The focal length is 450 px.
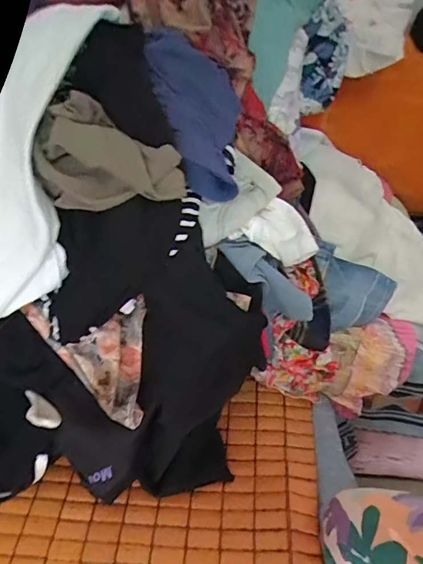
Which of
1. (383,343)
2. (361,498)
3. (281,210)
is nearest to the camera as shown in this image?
(361,498)

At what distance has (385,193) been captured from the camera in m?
0.831

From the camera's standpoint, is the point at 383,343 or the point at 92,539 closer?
the point at 92,539

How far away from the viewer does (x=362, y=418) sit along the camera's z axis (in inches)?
30.75

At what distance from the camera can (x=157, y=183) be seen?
18.01 inches

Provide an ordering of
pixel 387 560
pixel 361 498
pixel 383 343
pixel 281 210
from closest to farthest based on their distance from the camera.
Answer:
pixel 387 560 → pixel 361 498 → pixel 281 210 → pixel 383 343

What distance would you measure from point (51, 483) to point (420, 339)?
23.26 inches

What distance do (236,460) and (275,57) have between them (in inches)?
22.97

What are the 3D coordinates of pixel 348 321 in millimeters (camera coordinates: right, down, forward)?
(220, 63, 718)

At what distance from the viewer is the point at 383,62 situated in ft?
2.728

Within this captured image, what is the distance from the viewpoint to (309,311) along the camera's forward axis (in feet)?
1.959

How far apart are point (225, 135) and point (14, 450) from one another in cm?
46.5

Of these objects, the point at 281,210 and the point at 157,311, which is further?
the point at 281,210

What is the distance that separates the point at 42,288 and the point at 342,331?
18.29 inches

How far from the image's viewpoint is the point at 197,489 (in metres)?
0.554

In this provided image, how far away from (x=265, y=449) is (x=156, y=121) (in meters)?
0.429

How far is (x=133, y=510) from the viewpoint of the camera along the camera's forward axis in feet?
1.761

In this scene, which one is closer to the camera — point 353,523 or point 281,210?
point 353,523

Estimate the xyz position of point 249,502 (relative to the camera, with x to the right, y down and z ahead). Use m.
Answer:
(0.046, 0.264, 0.536)

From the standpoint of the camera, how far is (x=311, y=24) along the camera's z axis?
72.4cm

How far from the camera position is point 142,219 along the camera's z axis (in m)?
0.480

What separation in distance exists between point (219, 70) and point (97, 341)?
15.55 inches

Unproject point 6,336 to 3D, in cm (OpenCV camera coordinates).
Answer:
(-22.9, 6.1, 50.0)
